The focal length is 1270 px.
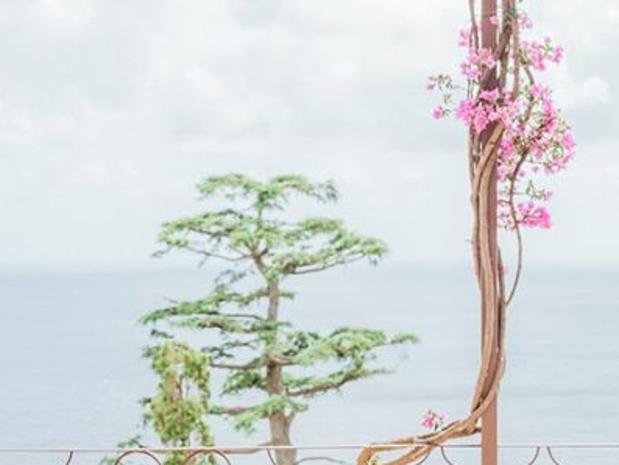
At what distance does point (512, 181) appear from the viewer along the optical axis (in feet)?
13.3

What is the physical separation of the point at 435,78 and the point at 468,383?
12.1 meters

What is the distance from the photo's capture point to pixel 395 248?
10.3m

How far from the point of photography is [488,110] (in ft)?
13.0

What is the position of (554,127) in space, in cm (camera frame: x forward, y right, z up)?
(400, 78, 33)

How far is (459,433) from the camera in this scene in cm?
400

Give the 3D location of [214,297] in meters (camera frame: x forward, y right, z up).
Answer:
(8.80, -0.63, -0.43)

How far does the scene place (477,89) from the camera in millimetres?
3992

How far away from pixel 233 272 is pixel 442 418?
4.65 metres

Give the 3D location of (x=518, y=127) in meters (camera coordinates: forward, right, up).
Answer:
(3.98, 0.66, 0.33)

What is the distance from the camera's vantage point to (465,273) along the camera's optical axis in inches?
721

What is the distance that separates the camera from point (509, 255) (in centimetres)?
419

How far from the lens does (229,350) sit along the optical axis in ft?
29.0

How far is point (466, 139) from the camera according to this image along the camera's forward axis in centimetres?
406
